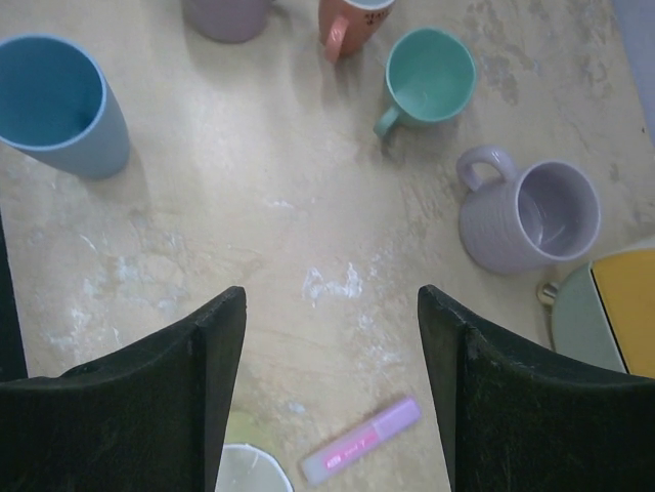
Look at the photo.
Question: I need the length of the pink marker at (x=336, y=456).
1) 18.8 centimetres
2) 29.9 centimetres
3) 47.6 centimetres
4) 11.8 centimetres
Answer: 4)

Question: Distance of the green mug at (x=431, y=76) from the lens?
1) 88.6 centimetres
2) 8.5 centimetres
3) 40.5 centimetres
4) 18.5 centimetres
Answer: 3)

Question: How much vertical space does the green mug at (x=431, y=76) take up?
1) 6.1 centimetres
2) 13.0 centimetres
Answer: 1)

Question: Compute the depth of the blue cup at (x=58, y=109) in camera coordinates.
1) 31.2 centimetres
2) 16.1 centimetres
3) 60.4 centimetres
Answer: 1)

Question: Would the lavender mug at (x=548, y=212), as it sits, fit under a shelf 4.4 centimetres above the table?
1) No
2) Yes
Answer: 1)

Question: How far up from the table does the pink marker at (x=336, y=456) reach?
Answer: 1.7 centimetres

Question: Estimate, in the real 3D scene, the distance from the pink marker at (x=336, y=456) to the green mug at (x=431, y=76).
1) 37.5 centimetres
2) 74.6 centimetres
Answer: 1)

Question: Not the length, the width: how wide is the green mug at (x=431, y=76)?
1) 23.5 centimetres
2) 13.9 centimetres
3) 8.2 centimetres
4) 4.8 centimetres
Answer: 3)

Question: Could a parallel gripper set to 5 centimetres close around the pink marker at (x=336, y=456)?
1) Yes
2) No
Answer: 1)

